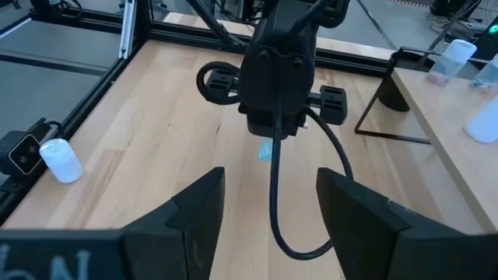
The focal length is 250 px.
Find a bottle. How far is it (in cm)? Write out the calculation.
Location: (450, 63)
Opposite edges: (441, 54), (460, 69)
Apparent span = √((460 - 441)² + (69 - 54)²) = 24 px
Real span ≈ 3.5 cm
Depth = focal length × real span / apparent span = 250 × 3.5 / 24 = 36.5 cm
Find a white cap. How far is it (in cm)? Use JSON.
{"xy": [461, 50], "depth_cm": 36.4}
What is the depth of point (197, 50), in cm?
66.1
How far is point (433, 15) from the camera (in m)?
4.018
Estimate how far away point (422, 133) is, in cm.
54.5
